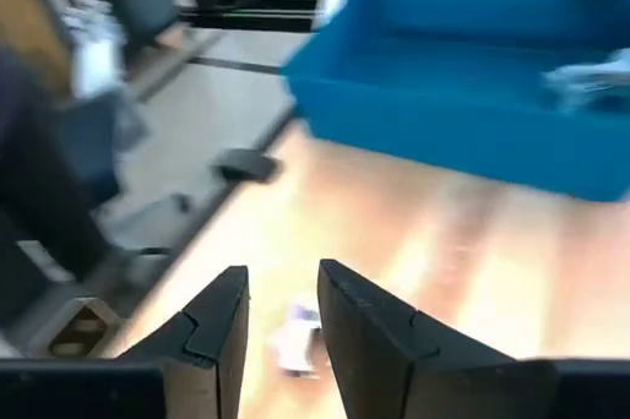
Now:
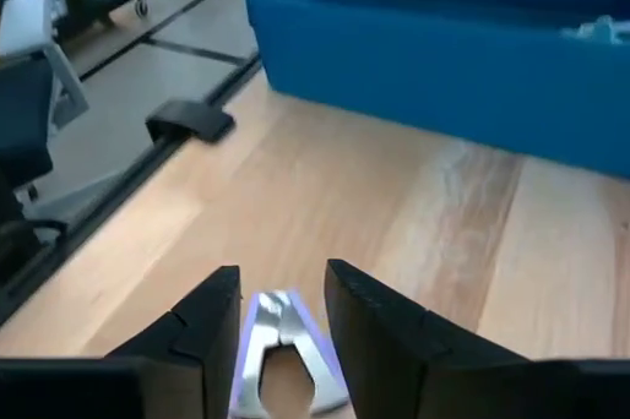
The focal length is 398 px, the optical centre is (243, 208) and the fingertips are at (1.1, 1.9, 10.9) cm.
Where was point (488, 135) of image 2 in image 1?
[481, 169]
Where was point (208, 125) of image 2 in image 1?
[263, 169]
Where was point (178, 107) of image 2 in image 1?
[238, 156]
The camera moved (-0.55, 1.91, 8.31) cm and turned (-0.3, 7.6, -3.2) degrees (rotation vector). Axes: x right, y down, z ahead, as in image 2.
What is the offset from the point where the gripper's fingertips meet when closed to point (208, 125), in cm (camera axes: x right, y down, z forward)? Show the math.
Match in image 1: (263, 169)
Lens distortion: small
Without the rotation = (263, 169) rotated by (0.3, -7.6, 3.2) degrees = (212, 167)
Shift in y = 167 − 125 = 42 px
Pixels from centre = 167 − 208 = -41 px
Depth = (focal length × move down − pixels from centre × move ahead) ÷ shift = (398 × 1.91 − (-41) × 8.31) ÷ 42 = (760.18 − (-340.71)) ÷ 42 = 1100.89 ÷ 42 = 26.2 cm
Right of the camera = (x − centre x) × depth ÷ focal length = (208 − 243) × 26.2 ÷ 398 = -2.3 cm
Down from the camera = (y − centre y) × depth ÷ focal length = (125 − 208) × 26.2 ÷ 398 = -5.5 cm
Offset = (right, down, depth) − fingertips = (-2.3, -5.5, 26.2) − (1.1, 1.9, 10.9) = (-3.4, -7.4, 15.3) cm
Between the fingers? no
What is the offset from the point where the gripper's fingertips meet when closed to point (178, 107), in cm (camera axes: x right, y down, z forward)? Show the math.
Match in image 1: (238, 156)
Lens distortion: small
Without the rotation = (238, 156) rotated by (0.3, -7.6, 3.2) degrees = (188, 152)
Shift in y = 152 − 107 = 45 px
Pixels from centre = 152 − 208 = -56 px
Depth = (focal length × move down − pixels from centre × move ahead) ÷ shift = (398 × 1.91 − (-56) × 8.31) ÷ 45 = (760.18 − (-465.36)) ÷ 45 = 1225.54 ÷ 45 = 27.2 cm
Right of the camera = (x − centre x) × depth ÷ focal length = (178 − 243) × 27.2 ÷ 398 = -4.4 cm
Down from the camera = (y − centre y) × depth ÷ focal length = (107 − 208) × 27.2 ÷ 398 = -6.9 cm
Offset = (right, down, depth) − fingertips = (-4.4, -6.9, 27.2) − (1.1, 1.9, 10.9) = (-5.5, -8.8, 16.3) cm
Between the fingers? no
